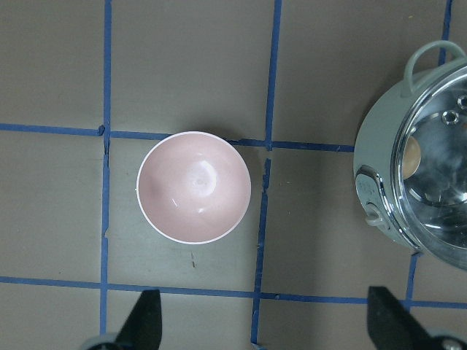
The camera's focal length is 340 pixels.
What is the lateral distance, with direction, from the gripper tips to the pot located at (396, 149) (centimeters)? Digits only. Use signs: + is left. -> -16.6
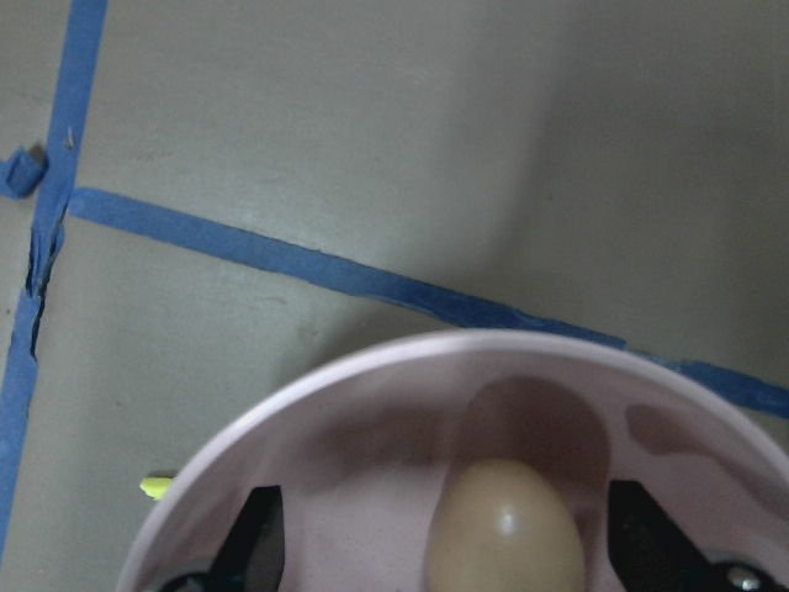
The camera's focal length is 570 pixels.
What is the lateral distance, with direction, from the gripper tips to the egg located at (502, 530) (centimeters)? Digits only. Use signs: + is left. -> -1.5
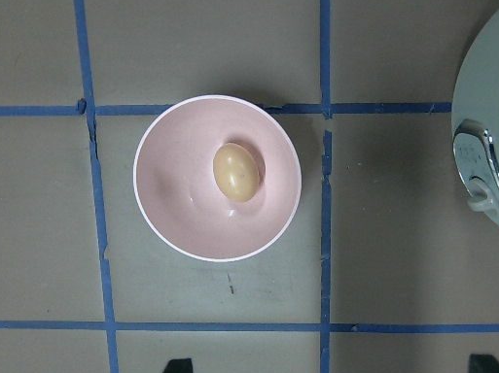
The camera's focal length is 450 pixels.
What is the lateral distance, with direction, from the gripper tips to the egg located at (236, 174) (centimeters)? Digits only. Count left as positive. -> +6.6
